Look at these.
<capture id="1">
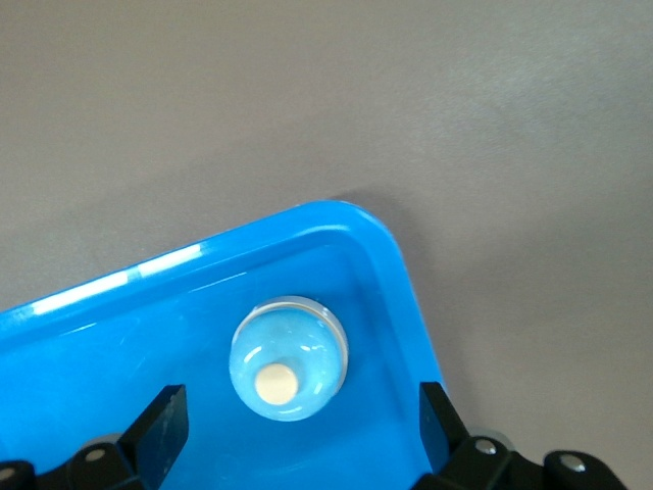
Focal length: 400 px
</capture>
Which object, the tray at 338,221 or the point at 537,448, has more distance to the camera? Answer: point at 537,448
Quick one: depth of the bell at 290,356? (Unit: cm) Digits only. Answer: 18.8
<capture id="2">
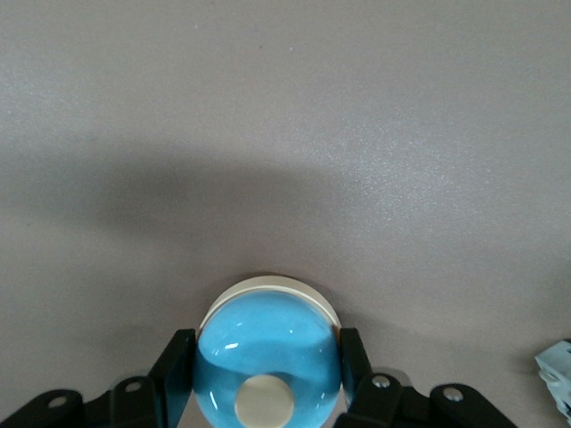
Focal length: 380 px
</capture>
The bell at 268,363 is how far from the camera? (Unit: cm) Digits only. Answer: 12.8
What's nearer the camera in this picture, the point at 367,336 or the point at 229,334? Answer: point at 229,334
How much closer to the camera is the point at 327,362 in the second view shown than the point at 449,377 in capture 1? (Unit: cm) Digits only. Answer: 8.8
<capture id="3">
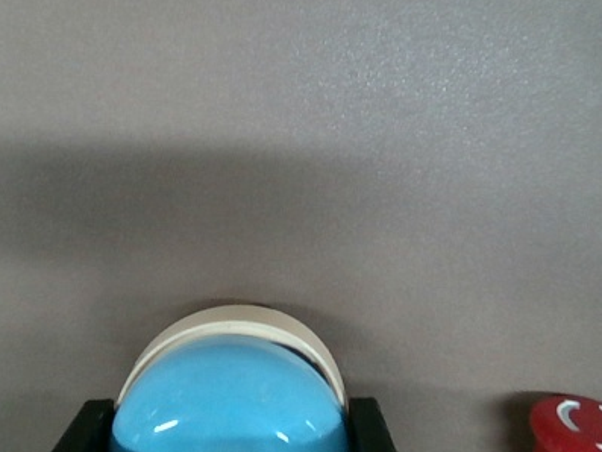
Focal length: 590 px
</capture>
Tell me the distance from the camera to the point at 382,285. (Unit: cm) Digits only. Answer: 16.3
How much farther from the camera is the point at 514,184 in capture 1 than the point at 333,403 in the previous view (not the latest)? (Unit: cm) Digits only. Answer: 7.0
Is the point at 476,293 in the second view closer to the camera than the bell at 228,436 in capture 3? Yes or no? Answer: no
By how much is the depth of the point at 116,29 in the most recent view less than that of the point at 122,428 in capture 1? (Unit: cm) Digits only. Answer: 8.9
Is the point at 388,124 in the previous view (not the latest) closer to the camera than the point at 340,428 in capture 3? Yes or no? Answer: no
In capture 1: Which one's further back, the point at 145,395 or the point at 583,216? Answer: point at 145,395
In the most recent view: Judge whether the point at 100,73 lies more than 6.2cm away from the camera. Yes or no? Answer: yes
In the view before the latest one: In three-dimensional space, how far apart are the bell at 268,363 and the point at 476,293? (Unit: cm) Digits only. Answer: 10.0
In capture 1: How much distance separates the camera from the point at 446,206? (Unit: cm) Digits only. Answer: 21.1
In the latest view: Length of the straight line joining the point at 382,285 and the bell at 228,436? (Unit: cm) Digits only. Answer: 6.3
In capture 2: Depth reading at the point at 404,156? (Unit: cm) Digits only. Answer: 16.2
